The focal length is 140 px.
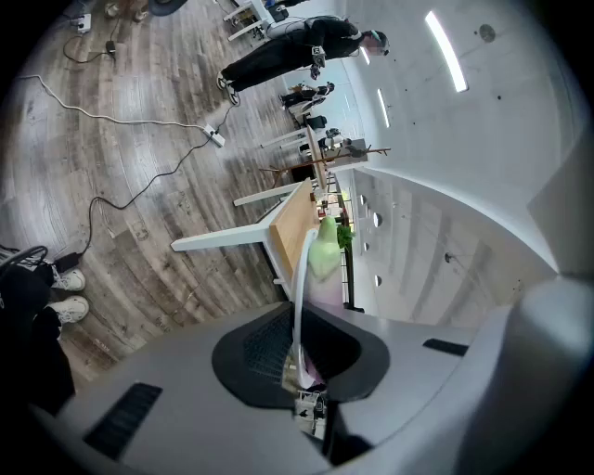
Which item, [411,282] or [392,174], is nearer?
[392,174]

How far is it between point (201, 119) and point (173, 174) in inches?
23.97

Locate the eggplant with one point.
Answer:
(325,256)

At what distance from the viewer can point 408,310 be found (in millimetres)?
4471

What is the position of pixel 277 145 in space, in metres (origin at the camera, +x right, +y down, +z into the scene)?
(-0.374, -1.694, 2.318)

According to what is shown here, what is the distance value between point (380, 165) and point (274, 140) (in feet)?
14.854

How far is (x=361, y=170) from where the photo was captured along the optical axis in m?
5.054

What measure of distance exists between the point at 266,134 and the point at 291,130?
6.679ft

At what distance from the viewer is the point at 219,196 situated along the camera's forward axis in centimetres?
104.4

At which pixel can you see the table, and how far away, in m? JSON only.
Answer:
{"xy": [291, 228], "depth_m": 0.498}

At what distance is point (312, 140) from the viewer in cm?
159.2

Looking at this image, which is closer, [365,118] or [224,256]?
[224,256]

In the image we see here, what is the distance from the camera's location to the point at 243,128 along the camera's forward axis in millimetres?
1377

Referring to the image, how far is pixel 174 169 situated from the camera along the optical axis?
2.197ft

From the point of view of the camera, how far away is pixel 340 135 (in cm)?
352.5

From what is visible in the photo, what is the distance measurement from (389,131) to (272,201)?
16.460ft

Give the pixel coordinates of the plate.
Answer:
[302, 277]

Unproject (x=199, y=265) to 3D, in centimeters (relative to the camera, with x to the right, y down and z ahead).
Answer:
(-65.2, 19.7, 81.1)

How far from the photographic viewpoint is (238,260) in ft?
3.866

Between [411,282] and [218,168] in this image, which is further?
[411,282]
